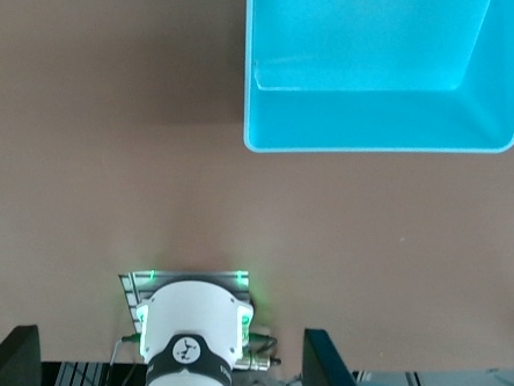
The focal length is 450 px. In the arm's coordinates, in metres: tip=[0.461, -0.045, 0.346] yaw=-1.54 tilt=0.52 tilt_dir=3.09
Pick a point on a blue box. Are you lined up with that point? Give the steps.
Blue box: at (409, 19)
Going straight down, the gripper lands at: (206, 28)
Gap right in the image ≈ 0.195 m
Gap up in the image ≈ 0.011 m
Image right, in the arm's axes = (cos(yaw), sin(yaw)) = (cos(-1.54), sin(-1.54)) = (0.031, -1.000)
Image up, in the arm's axes = (-sin(yaw), cos(yaw)) = (1.000, 0.031)
Move = gap right × image right + gap up × image up = 0.195 × (0.031, -1.000) + 0.011 × (1.000, 0.031) = (0.017, -0.195) m
Goal = tip + move = (0.461, -0.045) + (0.017, -0.195) = (0.478, -0.240) m
Length of the move = √(0.017² + (-0.195)²) = 0.196 m
Lined up (within 0.02 m)? 0.196 ≥ 0.02, so no
